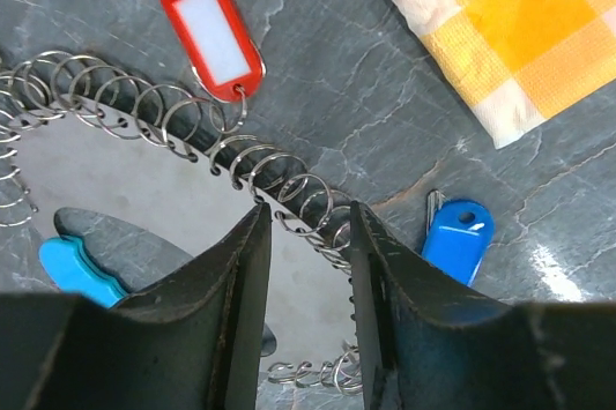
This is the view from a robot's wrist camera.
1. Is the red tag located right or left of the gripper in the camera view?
left
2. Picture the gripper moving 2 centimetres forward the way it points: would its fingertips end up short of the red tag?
yes
